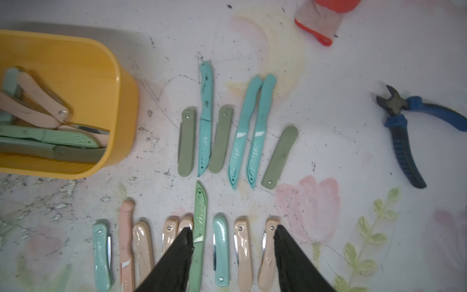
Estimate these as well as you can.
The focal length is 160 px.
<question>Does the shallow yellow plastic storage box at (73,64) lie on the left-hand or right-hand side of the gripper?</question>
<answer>left</answer>
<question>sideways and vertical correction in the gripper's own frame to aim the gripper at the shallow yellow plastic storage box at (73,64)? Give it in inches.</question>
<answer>left: 10.0 inches / up: 3.0 inches</answer>
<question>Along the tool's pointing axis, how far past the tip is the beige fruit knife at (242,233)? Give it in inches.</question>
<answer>approximately 4.1 inches</answer>
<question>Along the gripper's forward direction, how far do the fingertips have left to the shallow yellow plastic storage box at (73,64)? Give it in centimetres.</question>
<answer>approximately 22.2 centimetres</answer>
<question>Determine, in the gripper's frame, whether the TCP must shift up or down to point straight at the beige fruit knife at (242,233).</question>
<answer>down</answer>
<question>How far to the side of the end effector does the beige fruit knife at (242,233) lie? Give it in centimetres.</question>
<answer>right: 1.6 centimetres</answer>
